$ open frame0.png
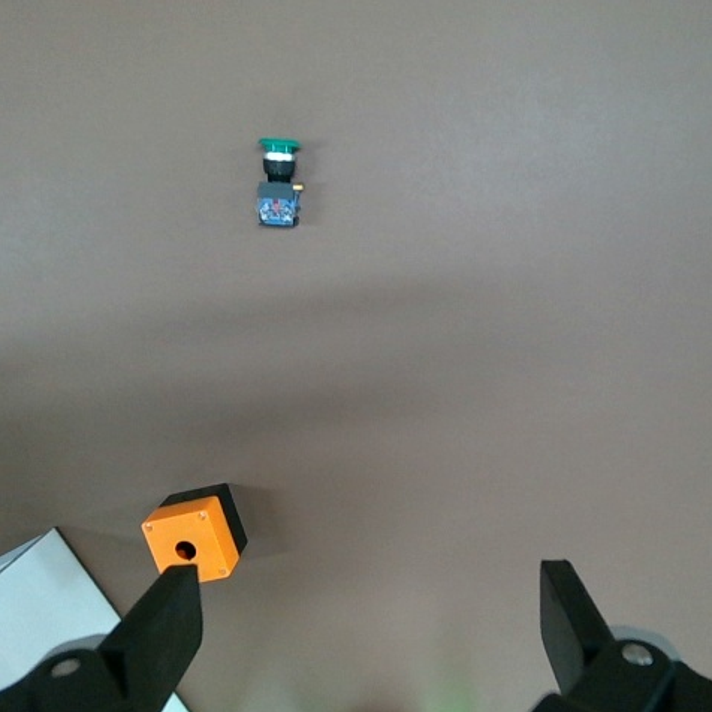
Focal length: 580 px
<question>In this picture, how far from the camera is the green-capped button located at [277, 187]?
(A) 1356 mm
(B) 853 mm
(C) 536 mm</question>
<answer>C</answer>
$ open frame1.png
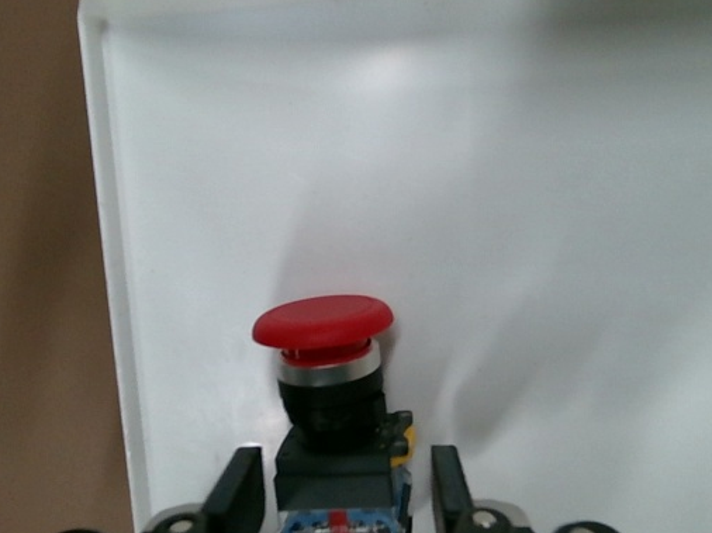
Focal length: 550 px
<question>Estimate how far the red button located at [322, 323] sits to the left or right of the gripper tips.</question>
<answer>6 mm to the left</answer>
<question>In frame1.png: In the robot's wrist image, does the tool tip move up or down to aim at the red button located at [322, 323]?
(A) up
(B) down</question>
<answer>A</answer>
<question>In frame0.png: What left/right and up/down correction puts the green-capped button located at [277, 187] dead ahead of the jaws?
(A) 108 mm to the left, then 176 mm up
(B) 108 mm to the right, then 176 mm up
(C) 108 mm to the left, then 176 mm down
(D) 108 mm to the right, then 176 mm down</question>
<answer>A</answer>
